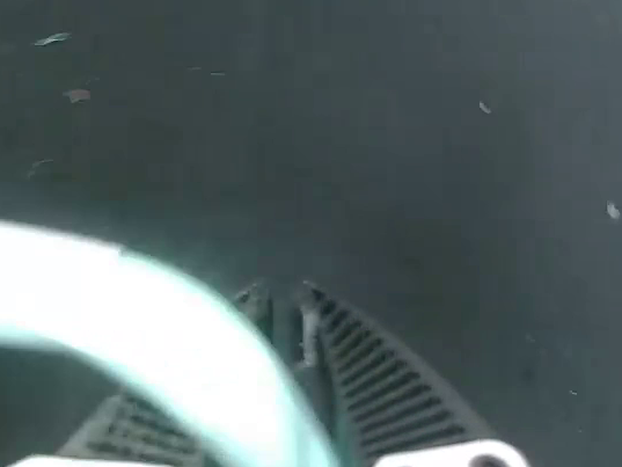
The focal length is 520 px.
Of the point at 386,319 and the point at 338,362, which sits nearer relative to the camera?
the point at 338,362

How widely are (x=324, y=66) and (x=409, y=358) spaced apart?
215 millimetres

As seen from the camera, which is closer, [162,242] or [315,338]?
[315,338]

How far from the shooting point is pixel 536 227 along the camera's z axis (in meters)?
0.29

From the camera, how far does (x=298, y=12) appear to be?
0.28 meters

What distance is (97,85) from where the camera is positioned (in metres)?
0.26

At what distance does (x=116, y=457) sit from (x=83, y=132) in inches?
8.07

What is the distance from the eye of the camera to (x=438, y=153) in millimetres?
289

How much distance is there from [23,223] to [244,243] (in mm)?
99

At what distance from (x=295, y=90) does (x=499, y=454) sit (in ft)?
0.75

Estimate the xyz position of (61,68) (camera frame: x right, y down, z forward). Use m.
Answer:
(-0.119, -0.078, 0.254)

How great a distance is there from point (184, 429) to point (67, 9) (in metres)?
0.24

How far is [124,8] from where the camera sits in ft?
0.86

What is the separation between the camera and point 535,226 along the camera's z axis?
29.3cm

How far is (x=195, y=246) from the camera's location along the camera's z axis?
0.845ft

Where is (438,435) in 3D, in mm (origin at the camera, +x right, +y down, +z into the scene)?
(21, 34, 89)

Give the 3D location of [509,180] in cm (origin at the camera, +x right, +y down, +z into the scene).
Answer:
(11.2, -3.0, 29.4)

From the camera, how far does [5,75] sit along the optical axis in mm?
247

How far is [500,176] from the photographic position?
294 millimetres

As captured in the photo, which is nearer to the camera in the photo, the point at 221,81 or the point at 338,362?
the point at 338,362

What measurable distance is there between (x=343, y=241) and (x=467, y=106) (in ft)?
0.35
